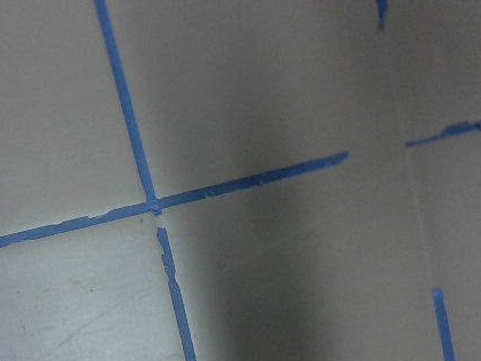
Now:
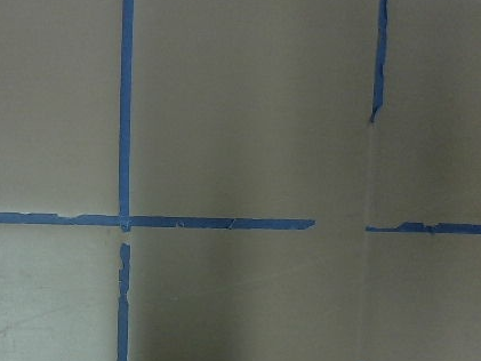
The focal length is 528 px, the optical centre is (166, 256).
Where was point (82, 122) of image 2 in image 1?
[88, 120]
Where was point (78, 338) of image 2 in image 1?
[138, 331]
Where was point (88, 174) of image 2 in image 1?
[106, 169]
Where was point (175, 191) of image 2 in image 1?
[196, 162]
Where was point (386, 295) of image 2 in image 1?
[447, 210]
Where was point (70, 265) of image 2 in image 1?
[112, 262]
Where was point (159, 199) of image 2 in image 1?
[182, 174]
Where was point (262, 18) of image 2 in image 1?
out of view
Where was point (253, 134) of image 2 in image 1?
[260, 82]
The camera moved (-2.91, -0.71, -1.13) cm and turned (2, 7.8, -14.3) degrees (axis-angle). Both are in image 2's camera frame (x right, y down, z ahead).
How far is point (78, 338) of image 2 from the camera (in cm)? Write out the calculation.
In image 1: (138, 331)
Lens distortion: small
With the camera's turn undone = (138, 331) rotated by (-2, -7.8, 14.3) degrees = (45, 333)
Parallax in x = 45 - 78 = -33 px
Pixels from centre = 45 - 166 = -121 px
Depth = (focal length · move right - pixels from centre · move ahead) / parallax = (528 · (-2.91) - (-121) · (-1.13)) / (-33) = (-1536.48 - 136.73) / (-33) = -1673.21 / (-33) = 50.7 cm
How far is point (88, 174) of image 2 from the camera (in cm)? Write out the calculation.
In image 1: (106, 169)
Lens distortion: small
With the camera's turn undone = (106, 169) rotated by (-2, -7.8, 14.3) degrees = (55, 165)
Parallax in x = 55 - 88 = -33 px
Pixels from centre = 55 - 166 = -111 px
Depth = (focal length · move right - pixels from centre · move ahead) / parallax = (528 · (-2.91) - (-111) · (-1.13)) / (-33) = (-1536.48 - 125.43) / (-33) = -1661.91 / (-33) = 50.4 cm
